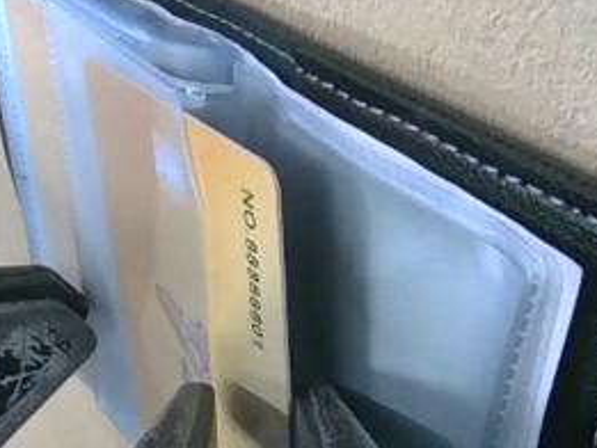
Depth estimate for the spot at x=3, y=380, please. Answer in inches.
7.0 inches

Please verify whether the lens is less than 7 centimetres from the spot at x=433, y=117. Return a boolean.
false

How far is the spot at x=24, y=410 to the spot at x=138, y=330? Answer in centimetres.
2.7 centimetres

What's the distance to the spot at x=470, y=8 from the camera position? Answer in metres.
0.110 metres

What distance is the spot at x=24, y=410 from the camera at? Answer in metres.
0.180 metres

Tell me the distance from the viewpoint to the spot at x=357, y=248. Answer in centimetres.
12.5 centimetres

